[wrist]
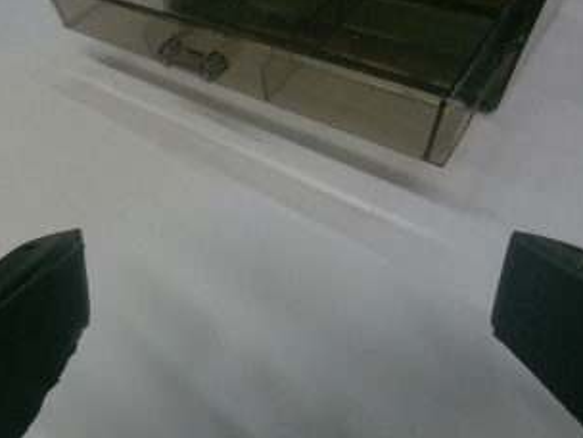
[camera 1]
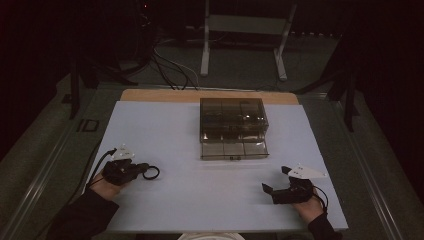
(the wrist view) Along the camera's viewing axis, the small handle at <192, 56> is 182 mm out.
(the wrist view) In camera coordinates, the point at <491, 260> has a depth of 165 mm.
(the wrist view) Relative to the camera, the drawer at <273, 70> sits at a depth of 171 mm.
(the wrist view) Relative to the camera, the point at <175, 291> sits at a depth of 155 mm.
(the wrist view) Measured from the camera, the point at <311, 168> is 196 mm away.
